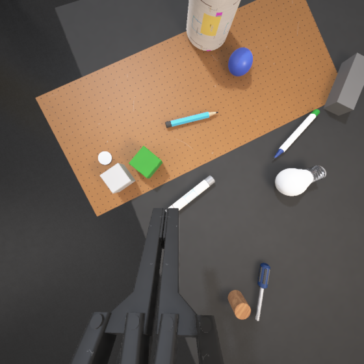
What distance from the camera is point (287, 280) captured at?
30.9cm

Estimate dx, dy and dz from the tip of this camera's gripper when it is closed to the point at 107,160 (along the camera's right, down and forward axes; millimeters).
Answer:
(-121, -61, 168)

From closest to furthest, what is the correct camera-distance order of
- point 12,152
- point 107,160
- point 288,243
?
point 107,160 → point 288,243 → point 12,152

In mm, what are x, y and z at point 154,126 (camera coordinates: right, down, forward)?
(-49, -100, 288)

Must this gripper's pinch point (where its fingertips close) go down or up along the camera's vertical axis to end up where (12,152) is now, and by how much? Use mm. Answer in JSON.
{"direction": "up", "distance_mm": 188}

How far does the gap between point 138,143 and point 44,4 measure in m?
1.33

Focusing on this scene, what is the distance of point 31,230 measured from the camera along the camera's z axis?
929mm

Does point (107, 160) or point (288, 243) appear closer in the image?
point (107, 160)

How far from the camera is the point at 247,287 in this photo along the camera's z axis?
0.997 feet

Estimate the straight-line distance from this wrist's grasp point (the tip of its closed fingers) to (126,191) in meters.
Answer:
0.20

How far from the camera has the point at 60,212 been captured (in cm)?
93.7

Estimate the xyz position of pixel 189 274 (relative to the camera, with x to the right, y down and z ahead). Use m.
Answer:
(0.014, 0.170, 0.296)

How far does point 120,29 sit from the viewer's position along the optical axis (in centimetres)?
28.2

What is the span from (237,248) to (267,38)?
1.296 ft

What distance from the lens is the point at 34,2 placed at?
91.1cm

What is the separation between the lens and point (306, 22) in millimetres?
303

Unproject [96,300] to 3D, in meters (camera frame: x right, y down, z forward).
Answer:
(-0.513, 0.703, 0.957)

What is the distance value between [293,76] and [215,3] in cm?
19.5

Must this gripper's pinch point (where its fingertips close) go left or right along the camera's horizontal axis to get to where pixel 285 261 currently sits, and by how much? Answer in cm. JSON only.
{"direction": "right", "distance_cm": 20.9}

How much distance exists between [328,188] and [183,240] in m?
0.30

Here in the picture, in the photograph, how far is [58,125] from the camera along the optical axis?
27.8 cm

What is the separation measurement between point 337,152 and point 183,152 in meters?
0.30

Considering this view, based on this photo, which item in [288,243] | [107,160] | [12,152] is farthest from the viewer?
[12,152]

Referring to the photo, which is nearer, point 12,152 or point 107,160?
point 107,160

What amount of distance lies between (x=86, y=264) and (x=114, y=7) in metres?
1.13

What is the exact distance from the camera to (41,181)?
0.93 metres
